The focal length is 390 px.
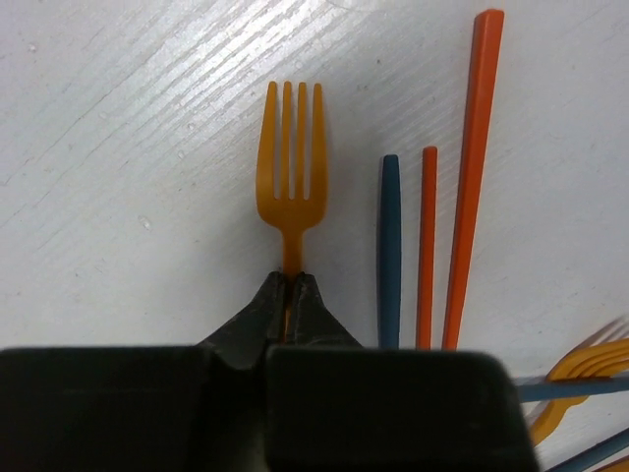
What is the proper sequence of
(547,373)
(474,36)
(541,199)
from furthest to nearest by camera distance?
(547,373)
(541,199)
(474,36)

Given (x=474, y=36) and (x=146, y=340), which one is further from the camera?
(x=146, y=340)

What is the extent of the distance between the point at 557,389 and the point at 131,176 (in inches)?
7.70

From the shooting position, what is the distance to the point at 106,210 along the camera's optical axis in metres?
0.14

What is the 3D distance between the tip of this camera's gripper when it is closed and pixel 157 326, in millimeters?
59

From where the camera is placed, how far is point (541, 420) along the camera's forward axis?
0.18 metres

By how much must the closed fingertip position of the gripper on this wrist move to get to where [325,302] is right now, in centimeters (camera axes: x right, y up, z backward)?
(1.3, -0.8, -0.5)

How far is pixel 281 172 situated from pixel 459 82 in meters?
0.07

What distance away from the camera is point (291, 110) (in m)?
0.13

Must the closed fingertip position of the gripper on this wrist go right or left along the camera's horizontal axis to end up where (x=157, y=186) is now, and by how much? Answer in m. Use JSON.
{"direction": "left", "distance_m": 0.047}

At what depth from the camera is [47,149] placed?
0.13 m

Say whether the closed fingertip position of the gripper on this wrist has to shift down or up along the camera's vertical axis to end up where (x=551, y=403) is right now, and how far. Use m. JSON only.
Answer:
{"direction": "down", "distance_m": 0.058}

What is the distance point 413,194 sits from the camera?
13.8 cm

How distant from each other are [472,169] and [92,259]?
143 millimetres

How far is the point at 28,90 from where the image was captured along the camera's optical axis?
0.403 ft

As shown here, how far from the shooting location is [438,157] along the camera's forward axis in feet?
0.44

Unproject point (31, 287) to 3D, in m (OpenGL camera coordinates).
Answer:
(-0.107, -0.019, -0.149)

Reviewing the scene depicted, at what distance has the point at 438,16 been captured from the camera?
11.8cm

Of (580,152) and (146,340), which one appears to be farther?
(146,340)

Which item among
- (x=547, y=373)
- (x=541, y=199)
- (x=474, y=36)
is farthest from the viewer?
(x=547, y=373)

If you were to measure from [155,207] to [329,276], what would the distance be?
0.07m

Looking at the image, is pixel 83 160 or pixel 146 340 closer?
pixel 83 160

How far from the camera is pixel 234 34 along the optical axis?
0.388 ft

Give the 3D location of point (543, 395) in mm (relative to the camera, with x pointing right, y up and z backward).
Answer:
(104, -69, -168)

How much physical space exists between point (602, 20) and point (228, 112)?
0.12 m

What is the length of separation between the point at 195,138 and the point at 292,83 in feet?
0.12

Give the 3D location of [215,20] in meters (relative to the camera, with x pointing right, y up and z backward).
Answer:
(-0.028, 0.067, -0.117)
